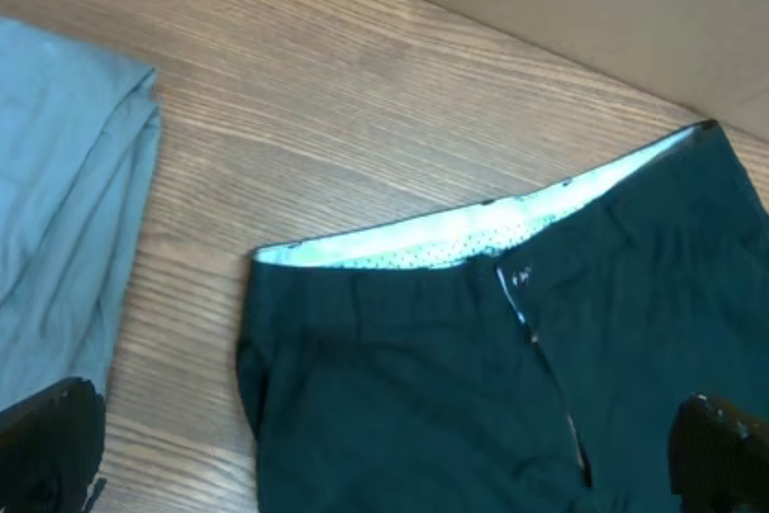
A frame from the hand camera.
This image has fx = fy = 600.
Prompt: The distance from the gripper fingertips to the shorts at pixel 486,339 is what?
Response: ~0.361 m.

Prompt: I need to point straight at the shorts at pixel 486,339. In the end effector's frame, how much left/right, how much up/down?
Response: Right 0.070 m, down 0.215 m.

